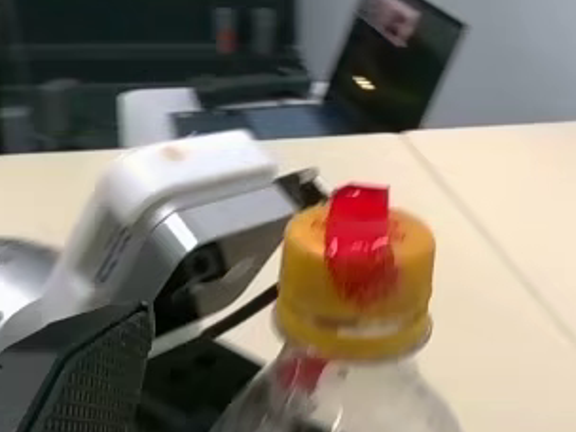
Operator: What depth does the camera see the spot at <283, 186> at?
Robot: 20.1 cm.
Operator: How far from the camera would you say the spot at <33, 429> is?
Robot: 6.9 cm.
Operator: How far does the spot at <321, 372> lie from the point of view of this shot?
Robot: Looks like 14.7 cm.
